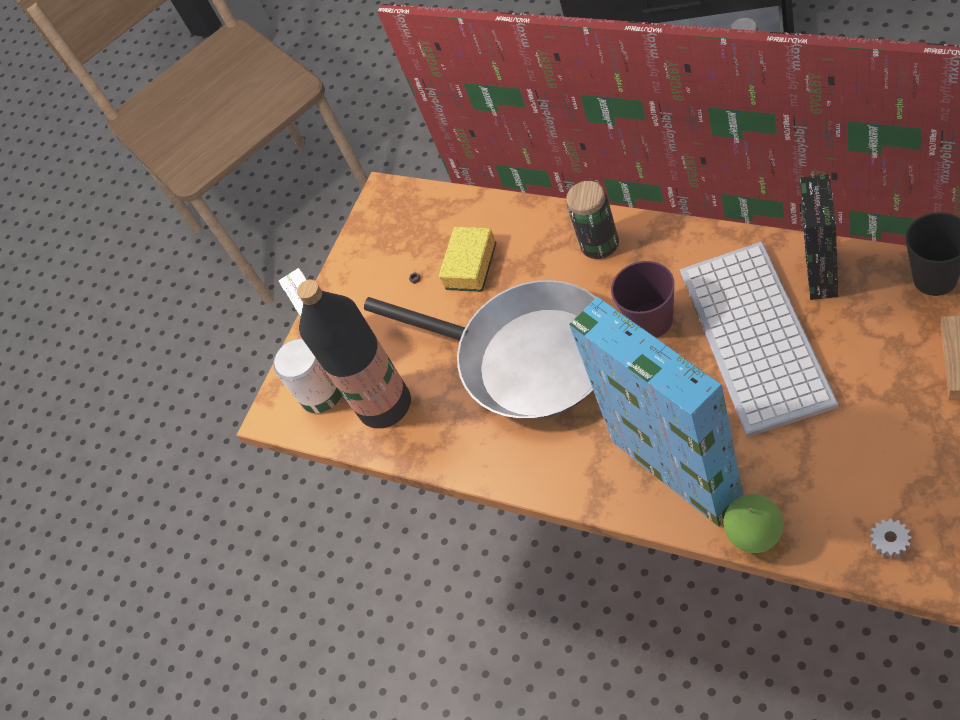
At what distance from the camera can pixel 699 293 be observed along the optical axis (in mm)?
1779

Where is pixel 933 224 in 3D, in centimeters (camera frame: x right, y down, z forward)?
(62.8, -18.8, 166.3)

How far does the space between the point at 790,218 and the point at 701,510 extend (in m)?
0.734

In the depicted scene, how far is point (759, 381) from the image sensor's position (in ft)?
5.500

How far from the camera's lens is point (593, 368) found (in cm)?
151.0

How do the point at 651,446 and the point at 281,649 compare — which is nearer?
the point at 651,446

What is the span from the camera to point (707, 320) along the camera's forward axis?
1755 mm

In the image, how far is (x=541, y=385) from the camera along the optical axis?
5.851 feet

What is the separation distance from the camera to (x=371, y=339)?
5.541 ft

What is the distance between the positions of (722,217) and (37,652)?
1.826 metres

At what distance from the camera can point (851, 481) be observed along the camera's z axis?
1.583 m

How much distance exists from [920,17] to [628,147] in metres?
1.369

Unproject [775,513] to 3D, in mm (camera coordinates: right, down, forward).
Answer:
(376, 195, 1526)

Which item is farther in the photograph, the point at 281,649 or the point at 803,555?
the point at 281,649

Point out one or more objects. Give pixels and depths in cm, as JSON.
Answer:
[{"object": "cup", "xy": [646, 295], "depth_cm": 179.7}, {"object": "box", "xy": [819, 236], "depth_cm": 161.6}]

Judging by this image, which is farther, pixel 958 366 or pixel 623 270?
pixel 623 270

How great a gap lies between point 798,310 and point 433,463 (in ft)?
1.890

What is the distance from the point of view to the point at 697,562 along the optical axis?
2.459 m
